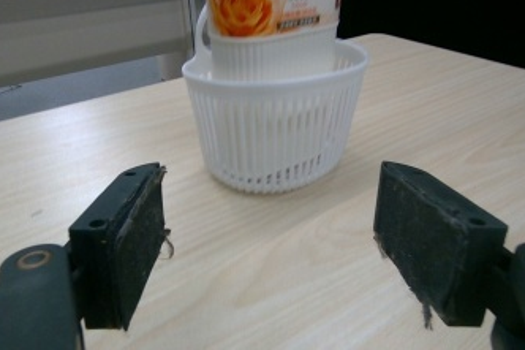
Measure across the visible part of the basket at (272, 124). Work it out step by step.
Real span ≈ 12.1 cm
Edge pixels: (194, 118), (352, 115)
Span in the image = sqrt((352 - 194)^2 + (118 - 115)^2) = 158 px
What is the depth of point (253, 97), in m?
0.223
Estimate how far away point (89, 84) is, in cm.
217.2
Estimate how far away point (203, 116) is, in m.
0.254
